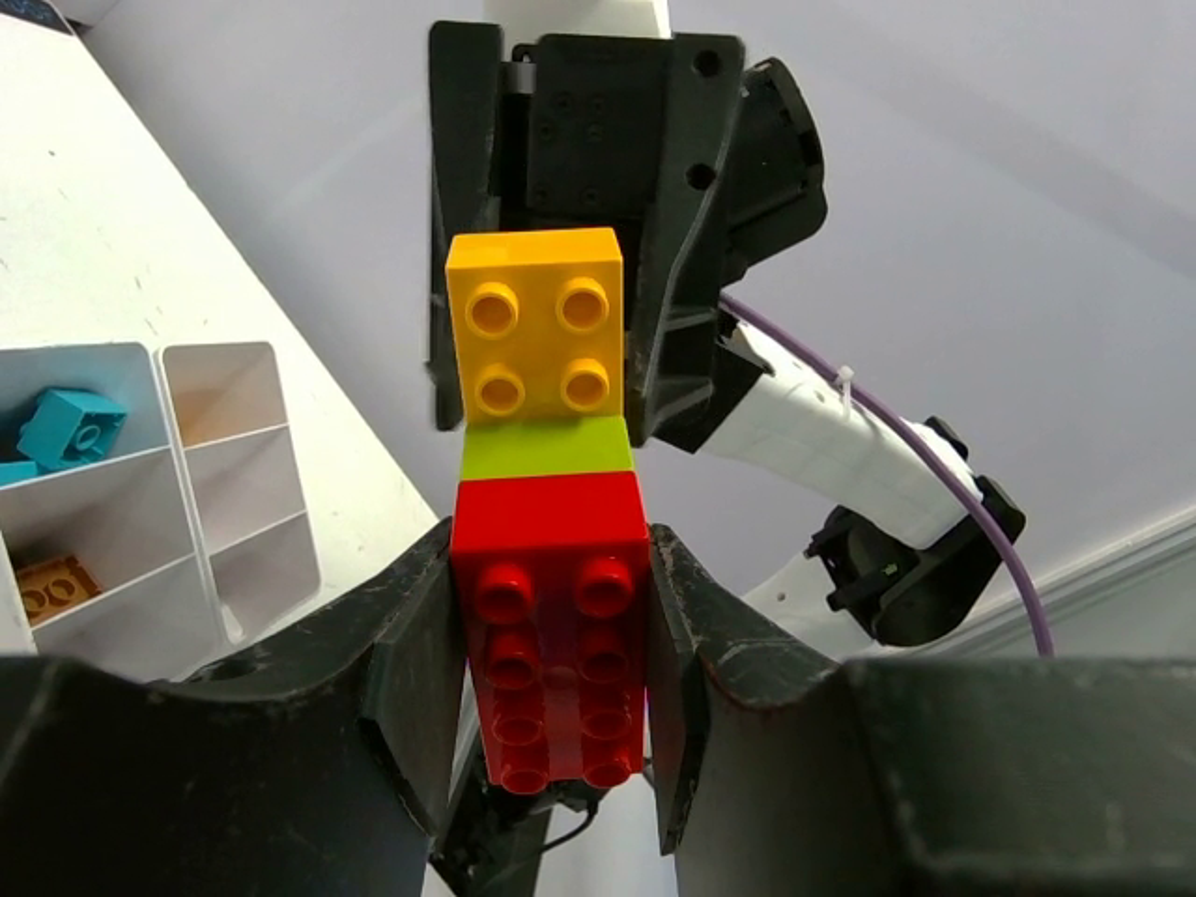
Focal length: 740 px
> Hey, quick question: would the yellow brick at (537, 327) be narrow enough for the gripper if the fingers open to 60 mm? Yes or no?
yes
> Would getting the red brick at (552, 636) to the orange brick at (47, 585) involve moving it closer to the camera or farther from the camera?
farther
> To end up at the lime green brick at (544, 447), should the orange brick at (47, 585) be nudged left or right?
right
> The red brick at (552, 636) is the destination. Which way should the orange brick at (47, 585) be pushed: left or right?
right
